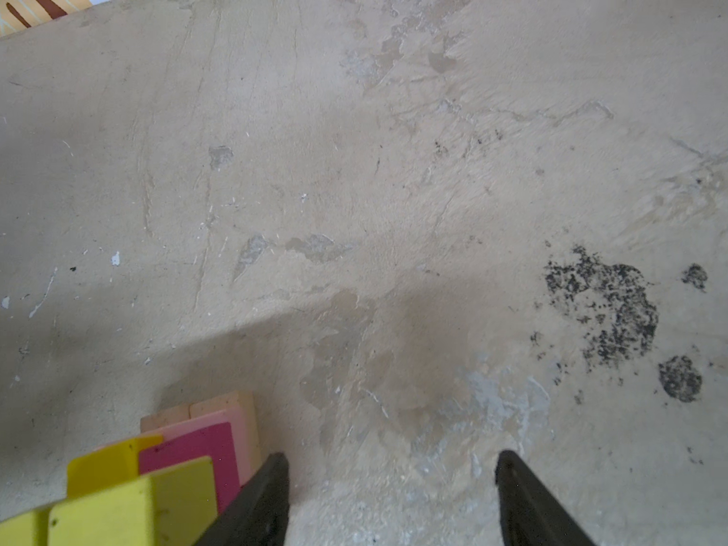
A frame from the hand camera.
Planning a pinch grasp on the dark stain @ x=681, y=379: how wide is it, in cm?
1.7
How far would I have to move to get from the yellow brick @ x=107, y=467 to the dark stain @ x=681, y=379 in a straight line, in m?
0.242
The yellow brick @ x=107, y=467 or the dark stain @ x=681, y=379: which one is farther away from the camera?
dark stain
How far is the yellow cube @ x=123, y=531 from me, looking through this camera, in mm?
86
